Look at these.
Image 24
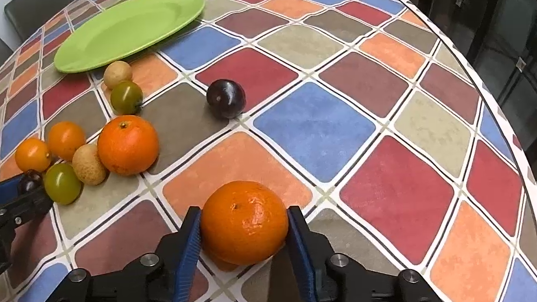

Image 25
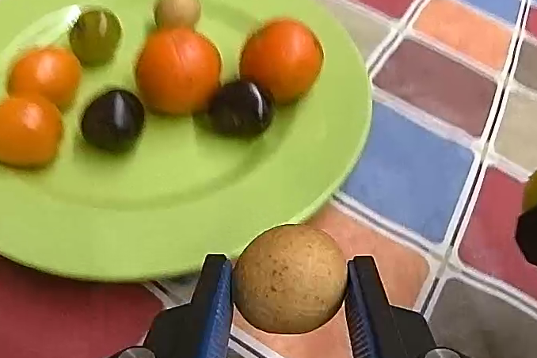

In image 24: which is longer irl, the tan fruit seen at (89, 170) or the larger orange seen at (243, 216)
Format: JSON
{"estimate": "larger orange"}
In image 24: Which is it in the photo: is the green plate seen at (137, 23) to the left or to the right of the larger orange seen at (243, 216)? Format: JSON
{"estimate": "left"}
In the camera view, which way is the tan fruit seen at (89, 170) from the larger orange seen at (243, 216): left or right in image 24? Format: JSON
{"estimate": "left"}
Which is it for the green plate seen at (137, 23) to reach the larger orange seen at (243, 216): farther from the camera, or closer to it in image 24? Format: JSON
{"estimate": "closer"}
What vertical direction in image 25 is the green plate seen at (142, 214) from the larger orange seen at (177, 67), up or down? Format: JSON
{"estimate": "down"}
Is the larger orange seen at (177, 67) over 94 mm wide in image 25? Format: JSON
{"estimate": false}
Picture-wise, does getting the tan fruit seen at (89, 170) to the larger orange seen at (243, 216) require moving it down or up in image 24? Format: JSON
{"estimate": "down"}
